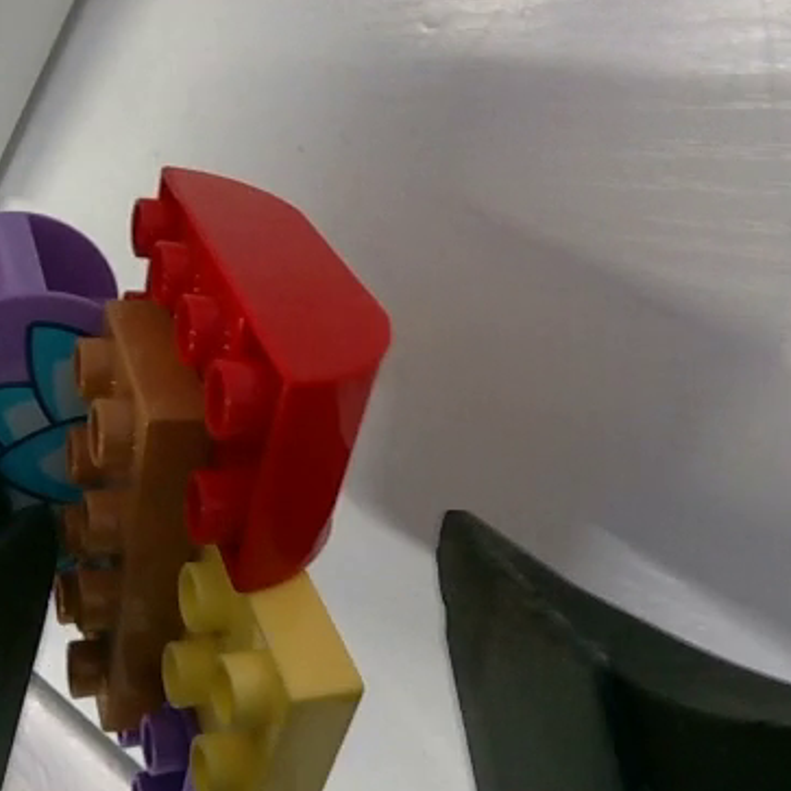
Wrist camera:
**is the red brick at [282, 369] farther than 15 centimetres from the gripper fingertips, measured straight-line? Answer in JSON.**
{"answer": false}

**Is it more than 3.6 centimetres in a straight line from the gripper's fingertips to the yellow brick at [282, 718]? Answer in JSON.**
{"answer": true}

